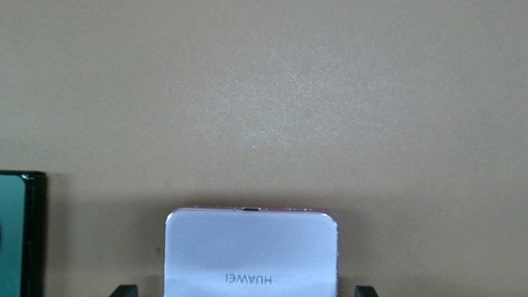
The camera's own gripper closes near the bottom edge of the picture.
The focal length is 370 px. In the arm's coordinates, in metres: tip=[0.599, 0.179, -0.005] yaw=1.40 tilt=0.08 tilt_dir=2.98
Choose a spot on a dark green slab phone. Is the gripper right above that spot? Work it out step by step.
Dark green slab phone: at (6, 201)
Spot straight below the gripper: (246, 294)
Gap right in the picture ≈ -0.104 m
Gap up in the picture ≈ 0.044 m
Picture right, in the arm's axes = (cos(yaw), sin(yaw)) = (cos(1.40), sin(1.40)) = (0.170, 0.985)
Picture up, in the arm's axes = (-sin(yaw), cos(yaw)) = (-0.985, 0.170)
Move = gap right · picture right + gap up · picture up = -0.104 · (0.170, 0.985) + 0.044 · (-0.985, 0.170) = (-0.061, -0.095) m
Goal = tip + move = (0.599, 0.179) + (-0.061, -0.095) = (0.538, 0.084) m
Distance to move = √((-0.061)² + (-0.095)²) = 0.113 m
Lined up (within 0.02 m)? 0.113 ≥ 0.02, so no
